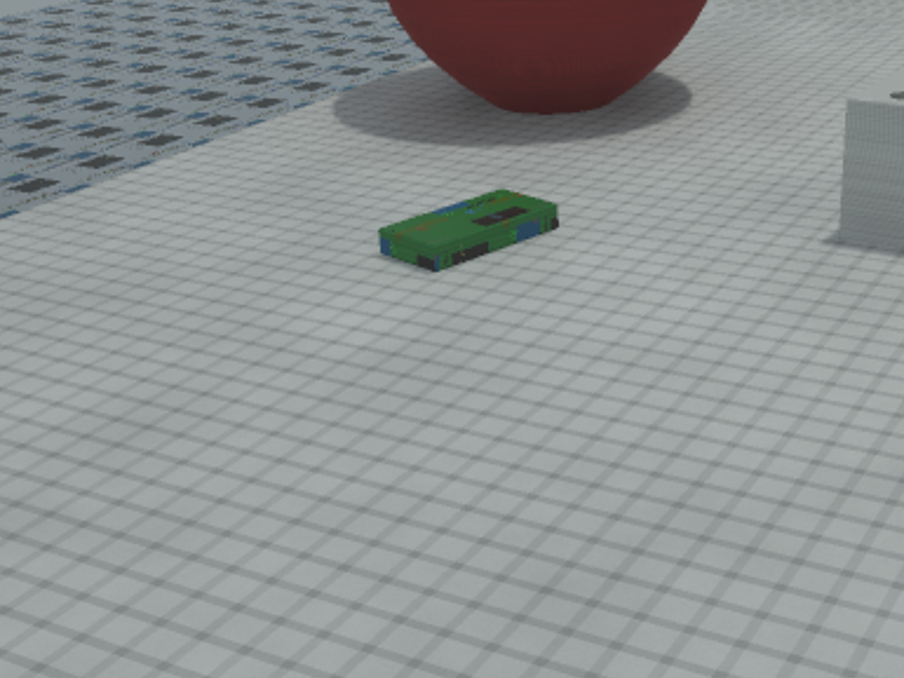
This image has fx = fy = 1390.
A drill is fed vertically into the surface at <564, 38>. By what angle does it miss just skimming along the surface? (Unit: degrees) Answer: 28
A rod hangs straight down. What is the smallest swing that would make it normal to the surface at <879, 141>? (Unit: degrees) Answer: 90
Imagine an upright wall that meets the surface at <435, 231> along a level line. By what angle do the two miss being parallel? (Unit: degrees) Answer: 89
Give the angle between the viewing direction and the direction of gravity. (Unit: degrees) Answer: 67
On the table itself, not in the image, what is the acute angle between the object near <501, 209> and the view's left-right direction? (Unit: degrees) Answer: 42
